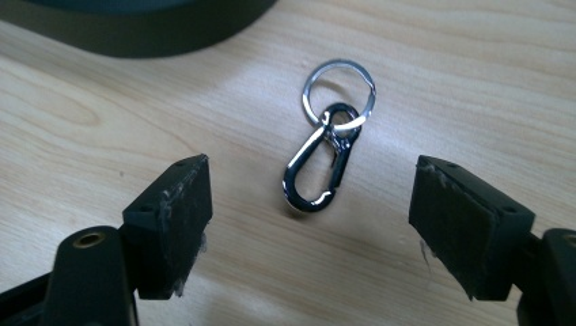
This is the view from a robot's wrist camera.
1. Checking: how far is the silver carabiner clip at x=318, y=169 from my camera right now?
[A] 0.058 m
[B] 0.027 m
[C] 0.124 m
[C]
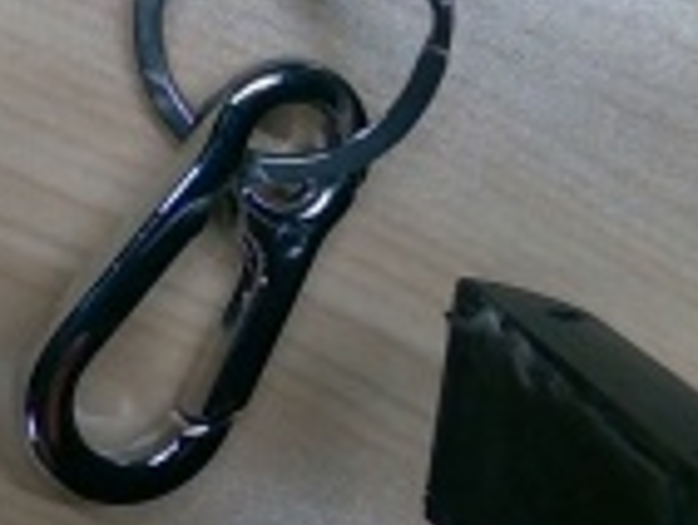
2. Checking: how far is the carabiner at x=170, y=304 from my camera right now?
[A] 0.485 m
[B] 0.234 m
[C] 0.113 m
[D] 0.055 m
[C]
